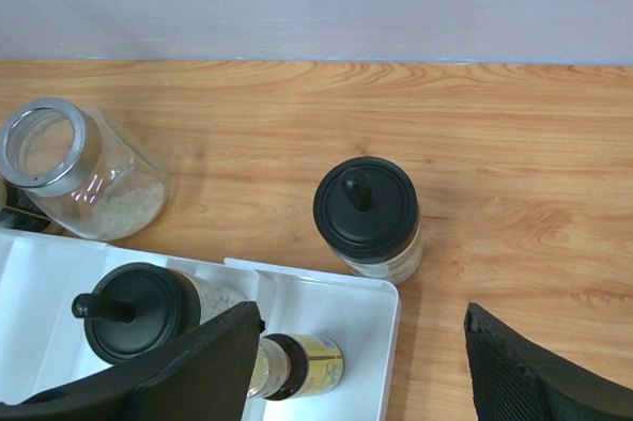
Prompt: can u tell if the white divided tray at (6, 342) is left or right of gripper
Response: left

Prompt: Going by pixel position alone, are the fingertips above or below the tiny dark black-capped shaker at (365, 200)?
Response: below

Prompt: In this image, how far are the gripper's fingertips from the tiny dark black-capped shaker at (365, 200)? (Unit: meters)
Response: 0.113 meters

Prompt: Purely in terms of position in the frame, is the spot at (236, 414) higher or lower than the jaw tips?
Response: lower

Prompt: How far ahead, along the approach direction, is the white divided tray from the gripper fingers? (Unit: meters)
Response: 0.114 meters

